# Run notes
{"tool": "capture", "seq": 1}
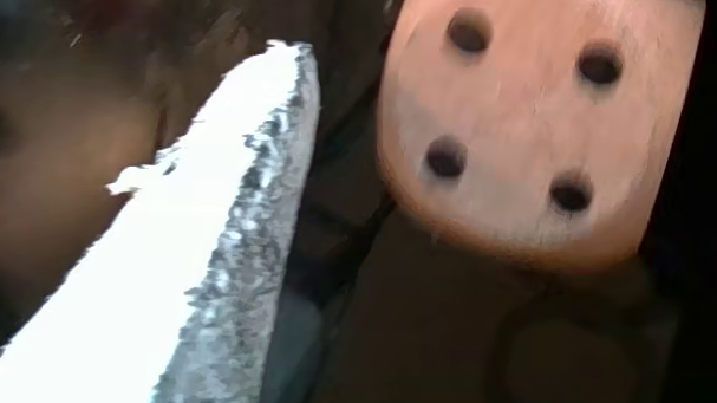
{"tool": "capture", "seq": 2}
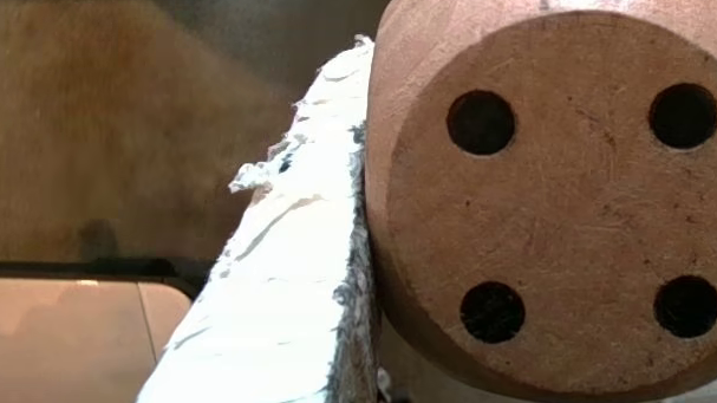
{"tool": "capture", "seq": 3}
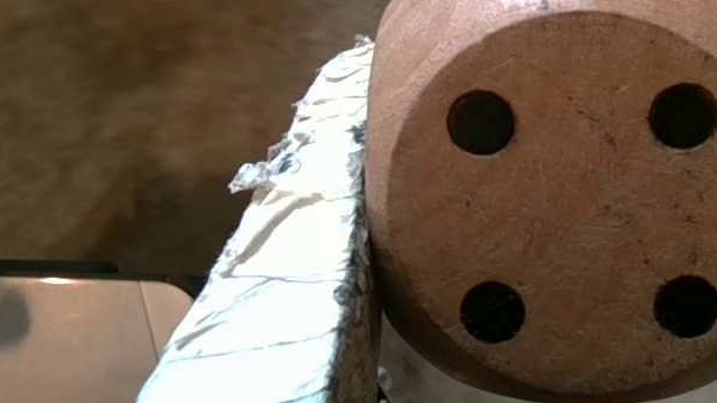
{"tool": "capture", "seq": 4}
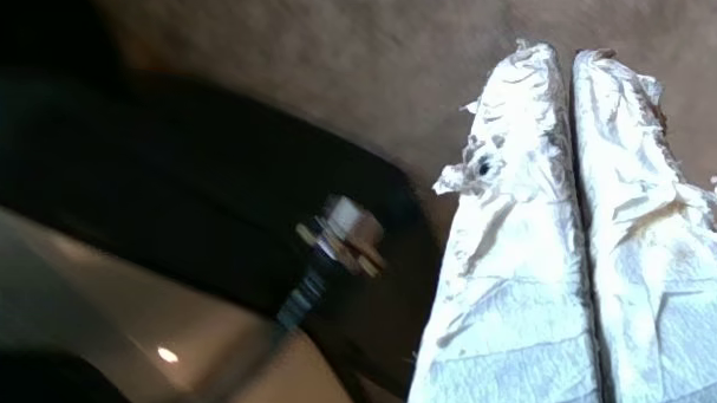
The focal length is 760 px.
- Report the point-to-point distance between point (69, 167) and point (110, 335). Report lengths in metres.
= 0.073
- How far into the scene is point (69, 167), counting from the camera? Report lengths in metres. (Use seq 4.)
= 0.323
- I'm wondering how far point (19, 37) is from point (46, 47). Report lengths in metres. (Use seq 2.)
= 0.031
